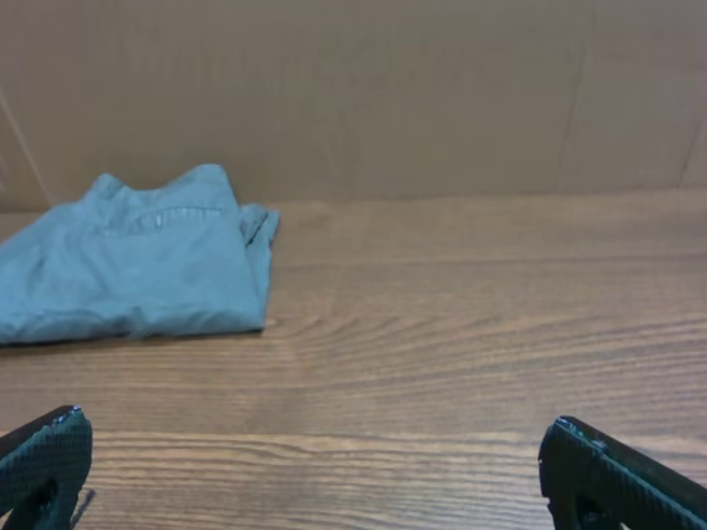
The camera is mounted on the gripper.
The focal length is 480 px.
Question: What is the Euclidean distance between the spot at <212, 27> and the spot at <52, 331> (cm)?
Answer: 34.8 cm

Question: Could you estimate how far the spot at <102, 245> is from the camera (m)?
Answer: 0.450 m

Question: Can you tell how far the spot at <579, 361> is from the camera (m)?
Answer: 0.349 m

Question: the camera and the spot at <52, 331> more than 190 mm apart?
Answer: Yes

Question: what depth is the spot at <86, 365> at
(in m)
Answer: 0.358 m

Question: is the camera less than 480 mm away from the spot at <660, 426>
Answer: Yes

